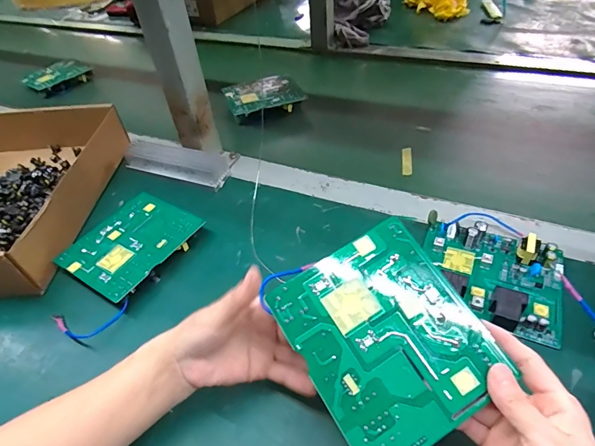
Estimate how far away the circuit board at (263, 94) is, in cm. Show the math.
Edge pixels: (227, 102), (305, 93)
Real size ≈ 14.1 cm
Apparent size = sqrt((305 - 227)^2 + (102 - 93)^2) = 79 px
Focal length ≈ 390 px
Distance = focal length * real size / apparent size = 390 * 14.1 / 79 = 69.6 cm
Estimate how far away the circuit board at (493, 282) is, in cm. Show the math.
Edge pixels: (422, 244), (562, 301)
Real size ≈ 14.7 cm
Apparent size = sqrt((562 - 422)^2 + (301 - 244)^2) = 151 px
Distance = focal length * real size / apparent size = 390 * 14.7 / 151 = 38.0 cm
